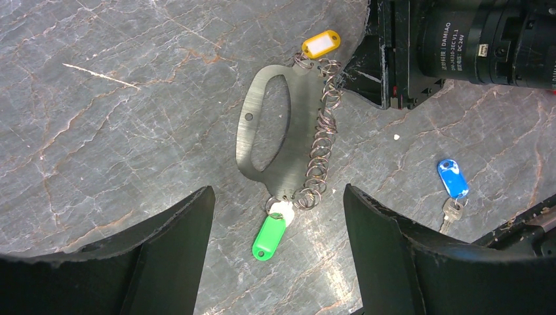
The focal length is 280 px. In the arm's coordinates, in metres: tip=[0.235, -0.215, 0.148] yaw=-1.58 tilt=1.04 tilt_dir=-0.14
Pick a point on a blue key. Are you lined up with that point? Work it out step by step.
Blue key: pixel (450, 173)
Where the gripper would land if lowered straight down: (251, 196)
Gap right in the image ≈ 0.229 m
Gap up in the image ≈ 0.024 m
Image right, in the arm's axes = (cos(yaw), sin(yaw)) = (cos(-1.58), sin(-1.58)) = (-0.009, -1.000)
Image up, in the arm's axes = (-sin(yaw), cos(yaw)) = (1.000, -0.009)
Move = gap right * image right + gap up * image up = 0.229 * (-0.009, -1.000) + 0.024 * (1.000, -0.009) = (0.022, -0.229) m
Target = tip + move = (0.235, -0.215) + (0.022, -0.229) = (0.257, -0.444) m
Length of the move = sqrt(0.022^2 + (-0.229)^2) = 0.230 m
Lined up (within 0.02 m)? 0.230 >= 0.02, so no
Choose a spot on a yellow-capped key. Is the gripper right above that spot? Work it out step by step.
Yellow-capped key: pixel (323, 42)
Where the gripper would land if lowered straight down: (251, 196)
Gap right in the image ≈ 0.075 m
Gap up in the image ≈ 0.166 m
Image right, in the arm's axes = (cos(yaw), sin(yaw)) = (cos(-1.58), sin(-1.58)) = (-0.009, -1.000)
Image up, in the arm's axes = (-sin(yaw), cos(yaw)) = (1.000, -0.009)
Move = gap right * image right + gap up * image up = 0.075 * (-0.009, -1.000) + 0.166 * (1.000, -0.009) = (0.165, -0.076) m
Target = tip + move = (0.235, -0.215) + (0.165, -0.076) = (0.400, -0.291) m
Length of the move = sqrt(0.165^2 + (-0.076)^2) = 0.182 m
Lined up (within 0.02 m)? 0.182 >= 0.02, so no
